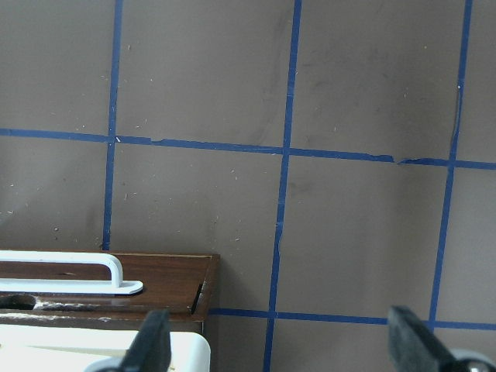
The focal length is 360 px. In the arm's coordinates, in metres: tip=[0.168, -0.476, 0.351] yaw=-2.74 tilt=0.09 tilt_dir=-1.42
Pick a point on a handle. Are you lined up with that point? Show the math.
Handle: at (119, 287)
Spot straight below the gripper: (255, 223)
Offset right in the image ≈ -0.148 m
Offset up in the image ≈ -0.050 m
Image right, in the arm's axes = (cos(yaw), sin(yaw)) = (cos(-2.74), sin(-2.74)) = (-0.920, -0.391)
Image up, in the arm's axes = (-sin(yaw), cos(yaw)) = (0.391, -0.920)
Move = offset right × image right + offset up × image up = -0.148 × (-0.920, -0.391) + (-0.050) × (0.391, -0.920) = (0.117, 0.104) m
New position = tip + move = (0.168, -0.476) + (0.117, 0.104) = (0.285, -0.372) m
Distance to move = √(0.117² + 0.104²) = 0.157 m
Lined up (within 0.02 m)? 0.157 ≥ 0.02, so no
